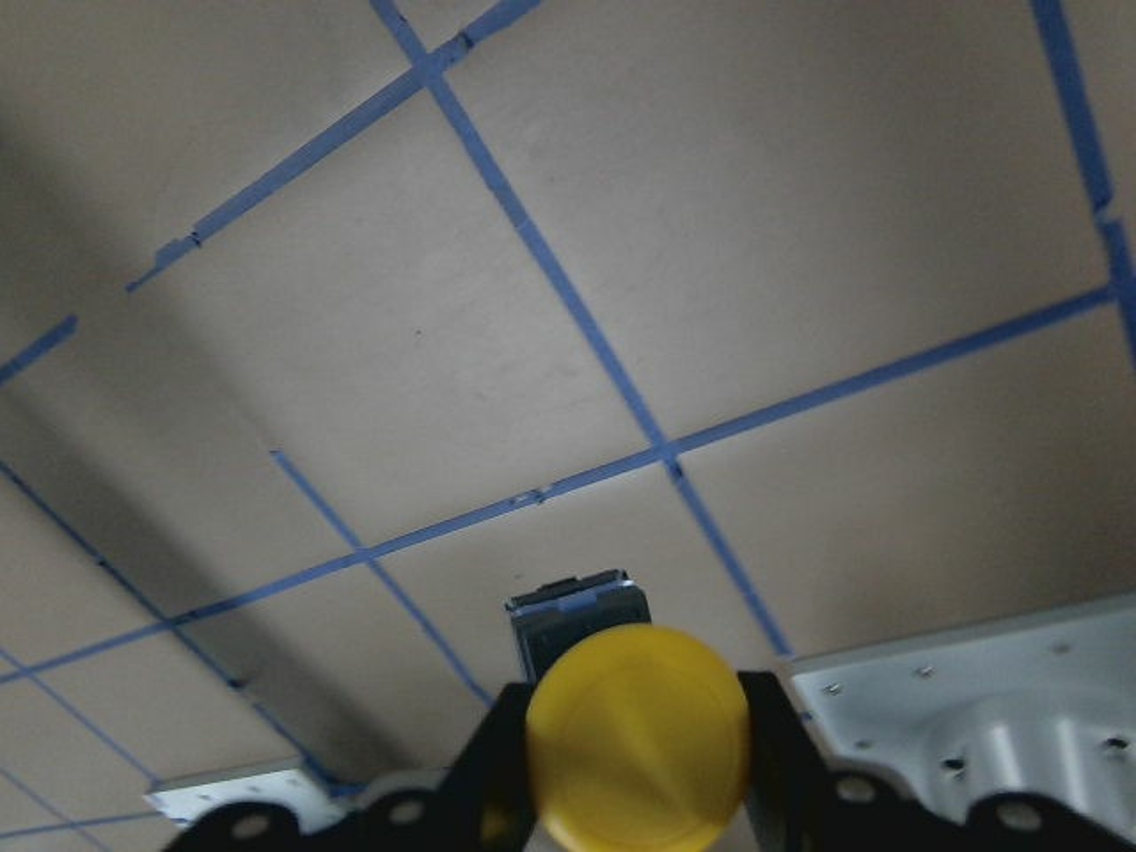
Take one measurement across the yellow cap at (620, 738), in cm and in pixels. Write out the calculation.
True size ≈ 3.6 cm
Edge pixels: (528, 738), (748, 738)
Apparent size = 748 - 528 = 220 px
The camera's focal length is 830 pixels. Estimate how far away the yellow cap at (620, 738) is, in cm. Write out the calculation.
Distance from the camera = focal length · true size / apparent size = 830 · 3.6 / 220 = 13.6 cm
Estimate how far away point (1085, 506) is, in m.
0.447
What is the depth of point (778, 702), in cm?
14.3
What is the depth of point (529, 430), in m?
0.501
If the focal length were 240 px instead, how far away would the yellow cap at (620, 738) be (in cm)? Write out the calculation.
Distance from the camera = focal length · true size / apparent size = 240 · 3.6 / 220 = 3.9 cm
